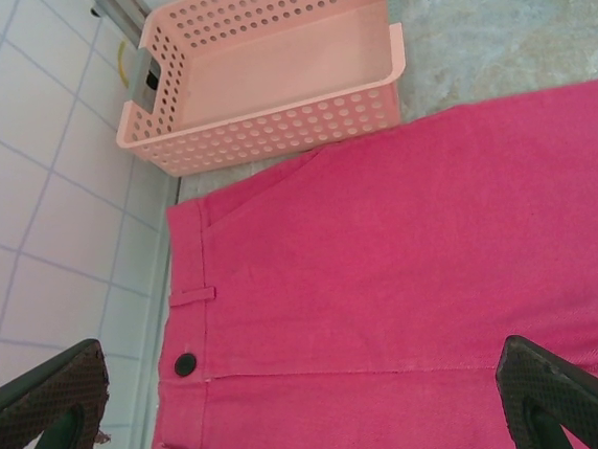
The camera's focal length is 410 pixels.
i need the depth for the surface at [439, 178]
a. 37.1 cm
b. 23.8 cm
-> a
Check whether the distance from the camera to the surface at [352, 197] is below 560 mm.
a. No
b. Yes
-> b
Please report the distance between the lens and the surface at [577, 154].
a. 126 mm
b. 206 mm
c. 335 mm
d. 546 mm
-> c
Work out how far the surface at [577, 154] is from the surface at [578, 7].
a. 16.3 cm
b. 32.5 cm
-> a
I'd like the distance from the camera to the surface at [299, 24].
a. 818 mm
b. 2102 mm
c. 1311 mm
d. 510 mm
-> d
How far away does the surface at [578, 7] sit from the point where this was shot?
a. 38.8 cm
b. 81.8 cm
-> a
